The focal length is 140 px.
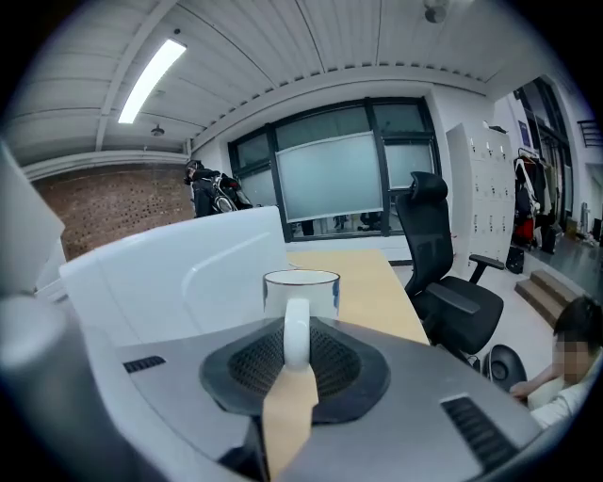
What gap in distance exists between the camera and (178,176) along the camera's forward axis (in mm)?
2419

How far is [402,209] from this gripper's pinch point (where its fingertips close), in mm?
800

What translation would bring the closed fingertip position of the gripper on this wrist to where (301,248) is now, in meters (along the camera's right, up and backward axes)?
(0.085, 0.021, -2.453)

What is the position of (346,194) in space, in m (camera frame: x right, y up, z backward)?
(0.798, 0.853, -2.207)

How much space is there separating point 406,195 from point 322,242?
1867mm

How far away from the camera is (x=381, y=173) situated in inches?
73.57

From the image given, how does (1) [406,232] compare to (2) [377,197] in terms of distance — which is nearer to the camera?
(1) [406,232]

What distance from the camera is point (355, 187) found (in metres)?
2.12

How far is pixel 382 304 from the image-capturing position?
1.107 feet

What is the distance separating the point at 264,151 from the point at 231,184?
1700 millimetres

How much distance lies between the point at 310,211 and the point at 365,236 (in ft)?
3.41

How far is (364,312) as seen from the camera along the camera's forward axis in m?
0.33

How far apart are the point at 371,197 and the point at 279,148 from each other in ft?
6.06

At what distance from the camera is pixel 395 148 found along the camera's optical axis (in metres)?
1.69

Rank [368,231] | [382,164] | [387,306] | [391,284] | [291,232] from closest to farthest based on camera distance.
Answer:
1. [387,306]
2. [391,284]
3. [382,164]
4. [368,231]
5. [291,232]

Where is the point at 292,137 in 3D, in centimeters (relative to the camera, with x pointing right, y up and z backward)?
(-8.9, 193.3, -219.6)

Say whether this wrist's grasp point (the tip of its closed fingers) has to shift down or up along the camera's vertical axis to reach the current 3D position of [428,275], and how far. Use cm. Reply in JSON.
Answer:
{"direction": "down", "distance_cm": 11.3}

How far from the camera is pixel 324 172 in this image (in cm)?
219.4

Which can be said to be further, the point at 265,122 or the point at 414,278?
the point at 265,122

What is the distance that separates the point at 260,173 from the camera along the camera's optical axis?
2509 mm

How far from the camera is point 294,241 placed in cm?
275.1

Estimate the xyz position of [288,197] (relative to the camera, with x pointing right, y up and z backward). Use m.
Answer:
(-0.159, 0.889, -2.510)

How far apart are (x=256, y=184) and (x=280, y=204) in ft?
2.13

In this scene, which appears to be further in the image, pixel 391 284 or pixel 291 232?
pixel 291 232

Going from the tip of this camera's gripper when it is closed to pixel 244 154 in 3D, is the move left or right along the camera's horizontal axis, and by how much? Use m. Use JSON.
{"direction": "left", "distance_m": 1.077}

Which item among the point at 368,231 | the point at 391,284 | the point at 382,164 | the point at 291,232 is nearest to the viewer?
the point at 391,284

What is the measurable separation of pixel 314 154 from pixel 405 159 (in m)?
1.47
